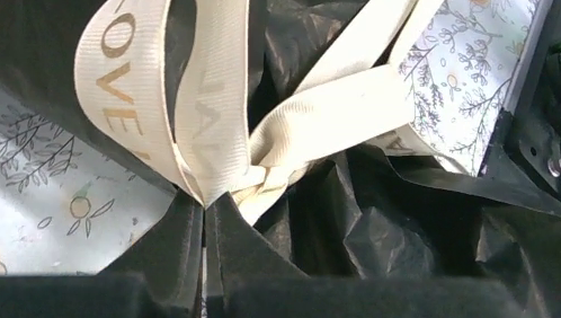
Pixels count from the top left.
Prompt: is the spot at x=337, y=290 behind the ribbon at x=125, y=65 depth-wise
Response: no

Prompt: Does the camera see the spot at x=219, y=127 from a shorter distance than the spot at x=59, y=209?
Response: yes

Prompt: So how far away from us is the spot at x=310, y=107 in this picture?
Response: 15.2 cm

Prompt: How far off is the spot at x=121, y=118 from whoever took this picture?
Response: 10.1 cm

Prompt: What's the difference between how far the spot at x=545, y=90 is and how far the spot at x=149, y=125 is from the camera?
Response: 27.9 cm

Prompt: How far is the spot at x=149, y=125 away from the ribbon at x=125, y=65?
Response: 1.3 cm

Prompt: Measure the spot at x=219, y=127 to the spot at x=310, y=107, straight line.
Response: 4.6 cm

